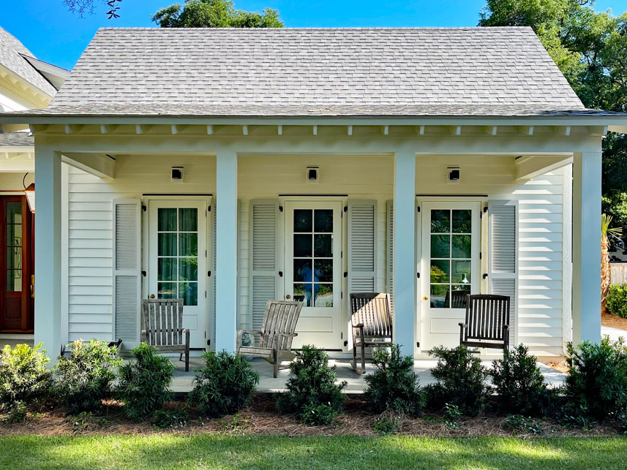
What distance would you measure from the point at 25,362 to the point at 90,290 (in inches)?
95.4

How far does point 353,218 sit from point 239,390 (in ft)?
10.3

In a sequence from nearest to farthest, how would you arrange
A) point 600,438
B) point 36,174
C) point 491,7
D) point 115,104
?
point 600,438 < point 36,174 < point 115,104 < point 491,7

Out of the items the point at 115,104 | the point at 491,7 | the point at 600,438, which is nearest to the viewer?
the point at 600,438

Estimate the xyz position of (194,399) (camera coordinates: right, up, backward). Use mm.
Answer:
(-1102, -1520, -4759)

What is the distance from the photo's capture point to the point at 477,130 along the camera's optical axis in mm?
5454

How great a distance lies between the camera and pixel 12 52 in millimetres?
9738

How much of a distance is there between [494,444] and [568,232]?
156 inches

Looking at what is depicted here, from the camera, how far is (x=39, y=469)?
144 inches

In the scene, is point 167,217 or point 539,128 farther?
point 167,217

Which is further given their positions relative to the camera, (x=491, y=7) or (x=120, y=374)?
(x=491, y=7)

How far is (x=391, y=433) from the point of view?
450 centimetres

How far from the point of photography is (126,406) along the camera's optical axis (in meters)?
4.63

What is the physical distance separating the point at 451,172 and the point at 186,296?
4046mm

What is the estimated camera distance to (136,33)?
8.01 meters

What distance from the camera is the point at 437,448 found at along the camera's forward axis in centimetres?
418

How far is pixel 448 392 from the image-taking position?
193 inches

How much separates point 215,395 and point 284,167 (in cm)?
350

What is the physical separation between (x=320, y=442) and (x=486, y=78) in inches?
206

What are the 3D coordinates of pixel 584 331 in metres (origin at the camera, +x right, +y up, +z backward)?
(2.79, -0.99, -5.39)

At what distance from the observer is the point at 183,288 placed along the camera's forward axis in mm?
7174

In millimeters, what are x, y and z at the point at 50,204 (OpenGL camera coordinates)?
(-2726, 319, -5294)
